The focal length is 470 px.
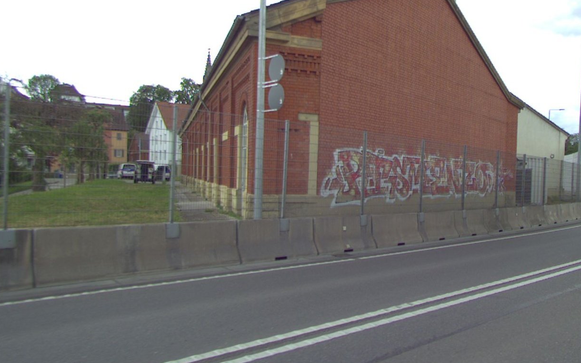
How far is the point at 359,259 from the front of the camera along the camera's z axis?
998 centimetres

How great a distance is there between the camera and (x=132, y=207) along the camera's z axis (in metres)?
17.4

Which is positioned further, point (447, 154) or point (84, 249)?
point (447, 154)

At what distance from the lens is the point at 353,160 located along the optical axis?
13.8 m

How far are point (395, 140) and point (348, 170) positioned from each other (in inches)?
102

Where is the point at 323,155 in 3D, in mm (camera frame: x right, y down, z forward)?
(911, -691, 12821)

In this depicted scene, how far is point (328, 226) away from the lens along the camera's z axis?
11.1 metres

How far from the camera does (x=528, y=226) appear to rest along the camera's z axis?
1779cm

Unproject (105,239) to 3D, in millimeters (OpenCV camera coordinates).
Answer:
(-3055, 931, 8143)

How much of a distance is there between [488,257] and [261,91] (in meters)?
6.24

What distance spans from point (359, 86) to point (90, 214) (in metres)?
8.55

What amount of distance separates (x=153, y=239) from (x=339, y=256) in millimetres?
3923

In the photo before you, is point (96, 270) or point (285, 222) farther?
point (285, 222)

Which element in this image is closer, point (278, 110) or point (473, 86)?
point (278, 110)

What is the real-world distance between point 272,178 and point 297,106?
76.7 inches

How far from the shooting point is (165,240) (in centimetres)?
871

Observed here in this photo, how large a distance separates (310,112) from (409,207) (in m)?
5.57

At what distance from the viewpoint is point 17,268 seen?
7.34m

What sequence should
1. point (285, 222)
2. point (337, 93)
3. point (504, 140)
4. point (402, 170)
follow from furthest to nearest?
point (504, 140)
point (402, 170)
point (337, 93)
point (285, 222)

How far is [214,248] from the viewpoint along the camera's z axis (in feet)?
30.3

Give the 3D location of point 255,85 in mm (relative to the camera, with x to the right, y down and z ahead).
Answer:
(-864, -2307, 11926)

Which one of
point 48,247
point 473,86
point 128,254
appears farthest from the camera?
point 473,86

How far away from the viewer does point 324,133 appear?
12789 mm
